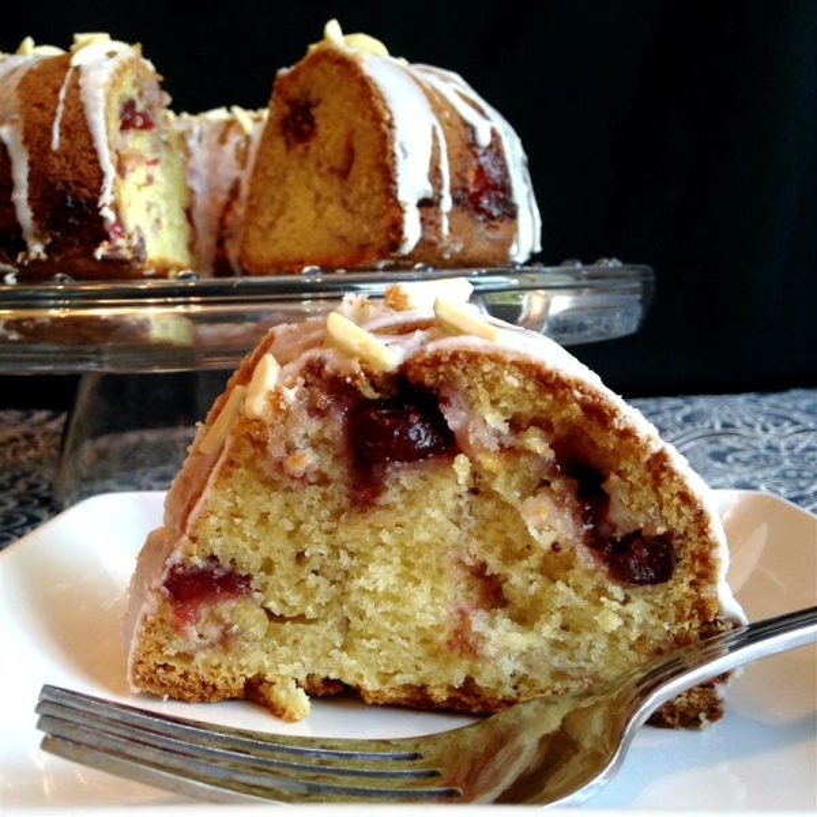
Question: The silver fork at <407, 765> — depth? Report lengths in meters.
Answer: roughly 0.191 meters

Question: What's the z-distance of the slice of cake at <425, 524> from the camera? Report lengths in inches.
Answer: roughly 8.2 inches

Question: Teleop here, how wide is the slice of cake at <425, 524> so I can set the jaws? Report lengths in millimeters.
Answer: roughly 85 millimeters

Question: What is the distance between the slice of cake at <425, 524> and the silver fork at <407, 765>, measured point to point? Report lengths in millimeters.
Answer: roughly 36 millimeters

